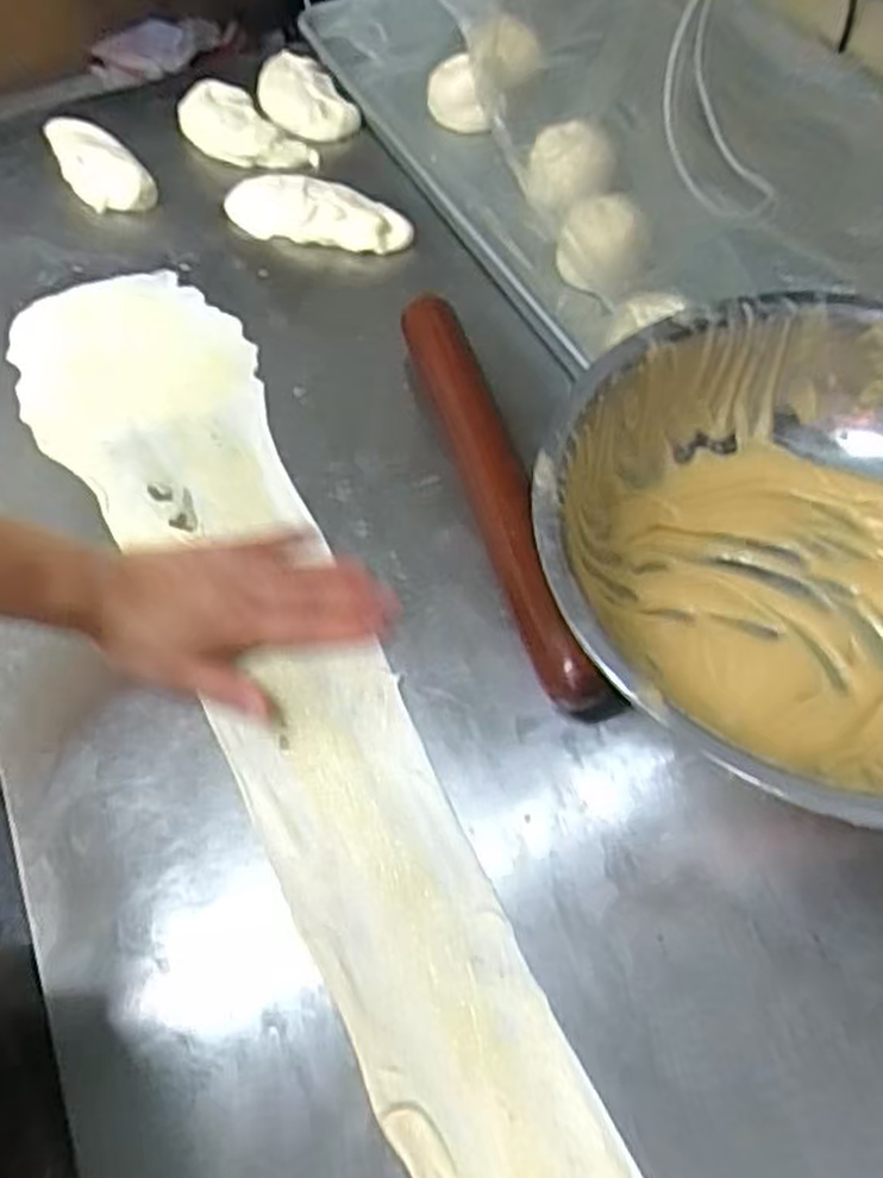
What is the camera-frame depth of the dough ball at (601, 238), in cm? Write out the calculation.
Edge pixels: (605, 194), (605, 296)
Physical span across the view ≈ 7.7 cm
Span in pixels = 296 - 194 = 102 px
Focal length ≈ 880 px
Distance = focal length · physical span / span in pixels = 880 · 7.7 / 102 = 66.4 cm
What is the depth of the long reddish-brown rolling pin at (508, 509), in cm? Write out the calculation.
Edge pixels: (413, 300), (592, 722)
Physical span across the view ≈ 28.9 cm
Span in pixels = √((592 - 413)² + (722 - 300)²) = 458 px
Distance = focal length · physical span / span in pixels = 880 · 28.9 / 458 = 55.5 cm
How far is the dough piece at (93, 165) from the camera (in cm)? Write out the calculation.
Edge pixels: (49, 119), (142, 213)
Physical span across the view ≈ 11.7 cm
Span in pixels = √((142 - 49)² + (213 - 119)²) = 132 px
Distance = focal length · physical span / span in pixels = 880 · 11.7 / 132 = 78.0 cm
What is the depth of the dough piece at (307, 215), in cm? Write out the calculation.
Edge pixels: (224, 199), (413, 226)
Physical span across the view ≈ 15.5 cm
Span in pixels = √((413 - 224)² + (226 - 199)²) = 191 px
Distance = focal length · physical span / span in pixels = 880 · 15.5 / 191 = 71.4 cm
